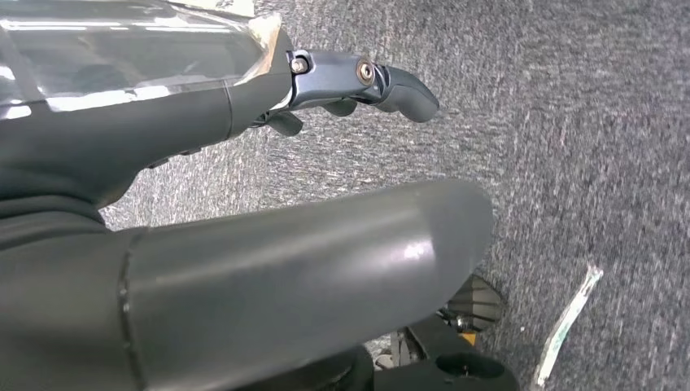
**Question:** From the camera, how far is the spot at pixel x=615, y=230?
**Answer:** Close to 24.0 cm.

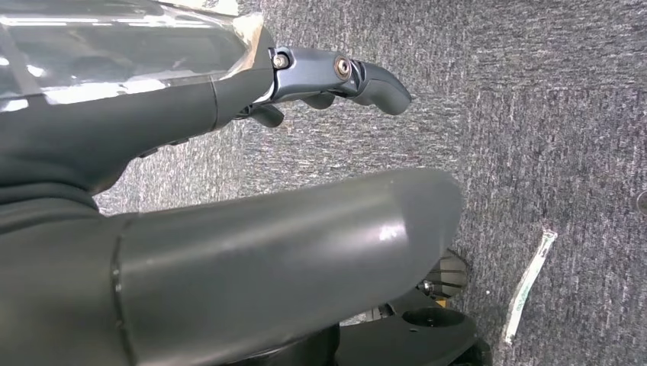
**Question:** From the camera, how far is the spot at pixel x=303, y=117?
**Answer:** Close to 32.8 cm.

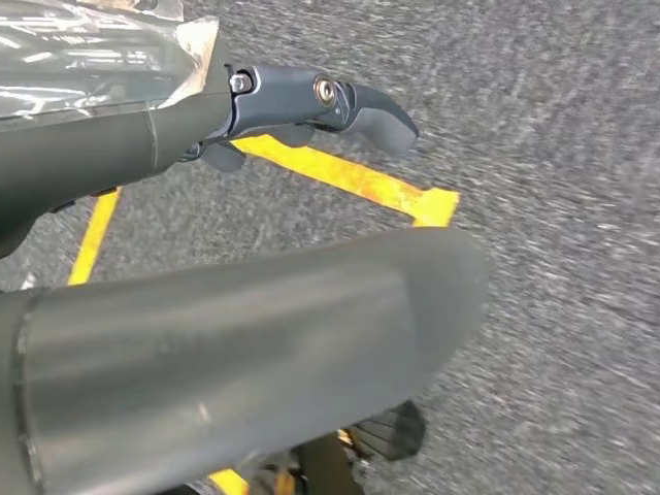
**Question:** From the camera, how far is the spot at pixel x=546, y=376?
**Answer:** Close to 26.8 cm.

